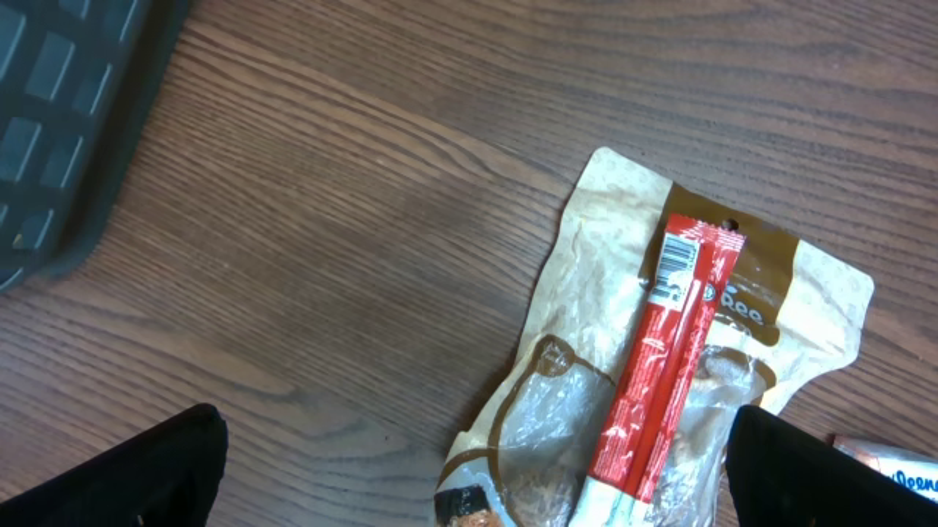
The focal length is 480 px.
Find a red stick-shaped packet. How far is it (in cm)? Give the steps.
Position in the image: (701, 248)
Edge pixels: (624, 369), (688, 390)
Span in pixels = sqrt((688 - 624)**2 + (390 - 369)**2) = 67 px
Actual span ~ 2.8 cm
Distance from the camera = focal length * actual span / span in pixels = 480 * 2.8 / 67 = 20.1 cm
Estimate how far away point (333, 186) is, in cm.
25.9
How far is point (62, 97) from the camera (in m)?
0.20
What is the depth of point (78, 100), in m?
0.21
